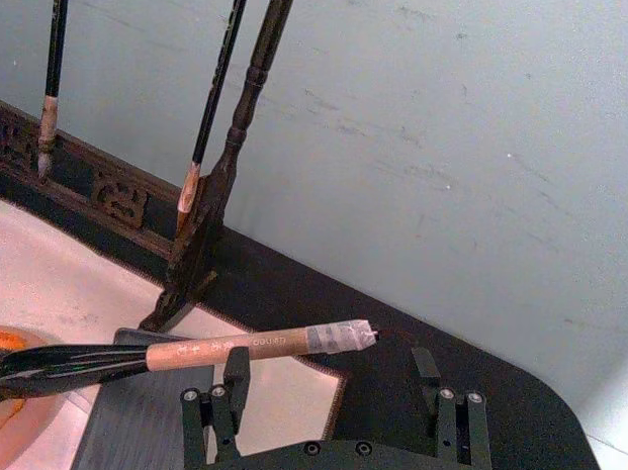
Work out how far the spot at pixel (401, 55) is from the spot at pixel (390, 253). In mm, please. 207
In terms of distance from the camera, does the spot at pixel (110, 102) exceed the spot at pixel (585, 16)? Yes
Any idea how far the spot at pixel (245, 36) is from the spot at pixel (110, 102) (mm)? 195
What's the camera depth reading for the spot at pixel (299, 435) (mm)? 276
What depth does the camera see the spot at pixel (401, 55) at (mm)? 380
